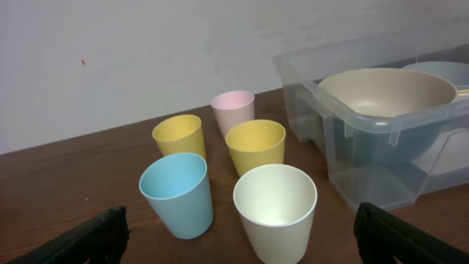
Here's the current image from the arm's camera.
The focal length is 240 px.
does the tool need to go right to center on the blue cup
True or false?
false
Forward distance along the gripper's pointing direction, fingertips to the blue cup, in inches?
6.8in
